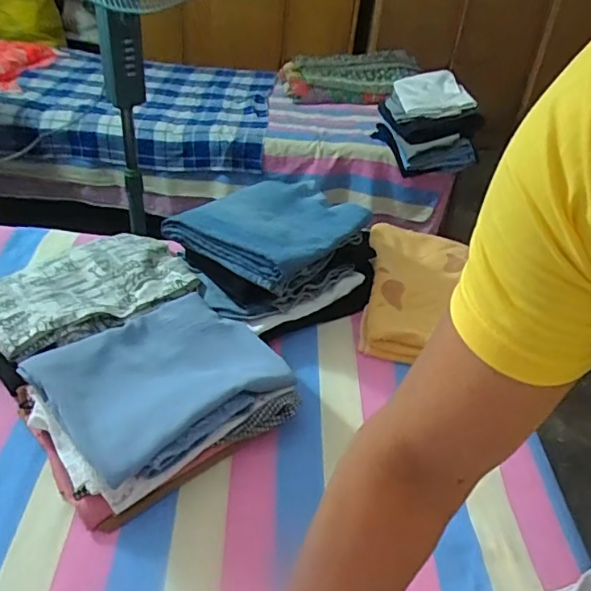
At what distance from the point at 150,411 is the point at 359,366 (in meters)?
0.296

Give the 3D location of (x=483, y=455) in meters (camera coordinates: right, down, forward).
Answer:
(0.105, 0.089, 0.300)

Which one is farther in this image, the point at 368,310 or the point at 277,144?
the point at 277,144

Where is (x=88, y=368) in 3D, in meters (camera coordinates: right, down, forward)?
(-0.246, 0.087, 0.641)

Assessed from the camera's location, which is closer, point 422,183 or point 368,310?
point 368,310

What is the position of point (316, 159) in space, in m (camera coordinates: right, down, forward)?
(0.059, -0.390, 1.548)

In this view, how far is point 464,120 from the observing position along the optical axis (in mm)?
1443

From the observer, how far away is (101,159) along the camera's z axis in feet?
5.129

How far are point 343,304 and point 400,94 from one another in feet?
3.028

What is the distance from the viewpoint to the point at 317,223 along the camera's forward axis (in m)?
0.836

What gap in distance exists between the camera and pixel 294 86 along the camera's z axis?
73.33 inches

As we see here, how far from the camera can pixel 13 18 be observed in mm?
2014

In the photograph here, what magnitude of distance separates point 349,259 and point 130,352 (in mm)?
363

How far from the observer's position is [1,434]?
2.136 feet

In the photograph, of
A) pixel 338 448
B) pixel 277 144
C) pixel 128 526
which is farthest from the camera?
pixel 277 144

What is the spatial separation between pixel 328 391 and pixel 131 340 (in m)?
0.276

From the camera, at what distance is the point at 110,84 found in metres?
1.156

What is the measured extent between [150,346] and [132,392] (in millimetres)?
79

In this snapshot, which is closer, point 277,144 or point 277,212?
point 277,212

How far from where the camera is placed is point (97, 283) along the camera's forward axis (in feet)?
2.628

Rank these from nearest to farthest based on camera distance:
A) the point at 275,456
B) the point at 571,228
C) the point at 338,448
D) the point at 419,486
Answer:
the point at 571,228 < the point at 419,486 < the point at 275,456 < the point at 338,448

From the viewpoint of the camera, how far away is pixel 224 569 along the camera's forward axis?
0.561 metres

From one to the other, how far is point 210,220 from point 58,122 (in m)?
0.992
